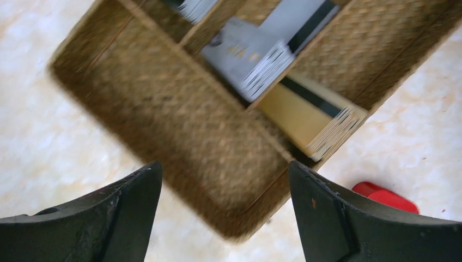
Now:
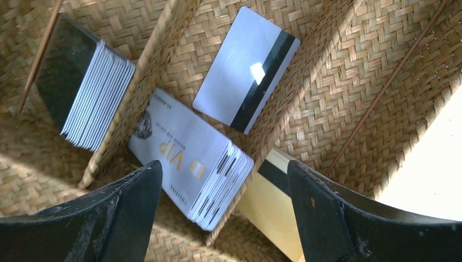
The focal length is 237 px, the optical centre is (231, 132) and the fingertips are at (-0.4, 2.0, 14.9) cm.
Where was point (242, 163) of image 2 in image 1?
[286, 56]
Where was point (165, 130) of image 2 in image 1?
[232, 39]
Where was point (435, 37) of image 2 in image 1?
[439, 23]
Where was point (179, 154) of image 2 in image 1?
[242, 50]
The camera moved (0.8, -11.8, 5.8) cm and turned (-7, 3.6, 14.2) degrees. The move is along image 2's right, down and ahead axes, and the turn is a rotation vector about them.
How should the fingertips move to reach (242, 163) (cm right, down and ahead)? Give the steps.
In image 1: (286, 56)
Lens distortion: small
With the camera's turn undone = (286, 56) rotated by (7, -3.6, -14.2) degrees = (248, 14)
Disparity in y = 14 - 163 = -149 px
Pixels from centre = 14 - 132 = -118 px
Depth = (focal length · move down - pixels from centre · move ahead) / disparity = (237 · (-11.8) - (-118) · 5.8) / (-149) = (-2796.6 - (-684.4)) / (-149) = -2112.2 / (-149) = 14.2 cm
Right of the camera = (x - centre x) · depth / focal length = (242 - 231) · 14.2 / 237 = 0.7 cm
Down from the camera = (y - centre y) · depth / focal length = (163 - 132) · 14.2 / 237 = 1.9 cm
Offset = (right, down, depth) - fingertips = (0.7, 1.9, 14.2) - (-0.4, 2.0, 14.9) = (1.1, -0.1, -0.7) cm
Between the fingers? yes
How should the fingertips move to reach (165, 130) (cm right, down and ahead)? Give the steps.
In image 1: (232, 39)
Lens distortion: small
With the camera's turn undone = (232, 39) rotated by (7, -3.6, -14.2) degrees = (189, 8)
Disparity in y = 8 - 130 = -122 px
Pixels from centre = 8 - 132 = -124 px
Depth = (focal length · move down - pixels from centre · move ahead) / disparity = (237 · (-11.8) - (-124) · 5.8) / (-122) = (-2796.6 - (-719.2)) / (-122) = -2077.4 / (-122) = 17.0 cm
Right of the camera = (x - centre x) · depth / focal length = (165 - 231) · 17.0 / 237 = -4.7 cm
Down from the camera = (y - centre y) · depth / focal length = (130 - 132) · 17.0 / 237 = -0.1 cm
Offset = (right, down, depth) - fingertips = (-4.7, -0.1, 17.0) - (-0.4, 2.0, 14.9) = (-4.3, -2.1, 2.1) cm
Between the fingers? no
